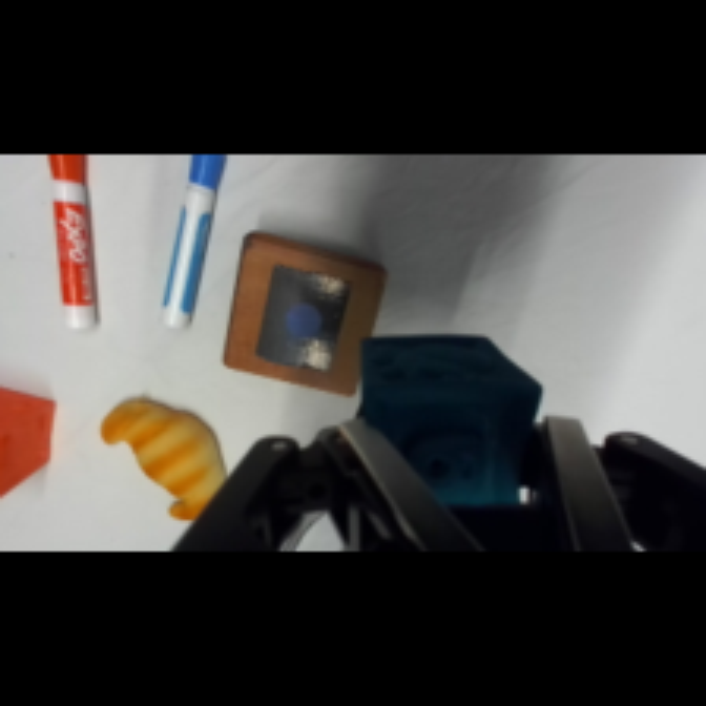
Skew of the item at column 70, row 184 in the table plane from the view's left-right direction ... 85°
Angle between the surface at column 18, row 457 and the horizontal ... 89°
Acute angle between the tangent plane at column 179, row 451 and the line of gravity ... 72°
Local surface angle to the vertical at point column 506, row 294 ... 90°
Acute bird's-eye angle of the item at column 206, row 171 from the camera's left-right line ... 71°
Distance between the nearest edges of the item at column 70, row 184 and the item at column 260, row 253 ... 3.9 in
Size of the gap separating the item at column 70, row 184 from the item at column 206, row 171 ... 2.0 in
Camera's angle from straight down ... 15°
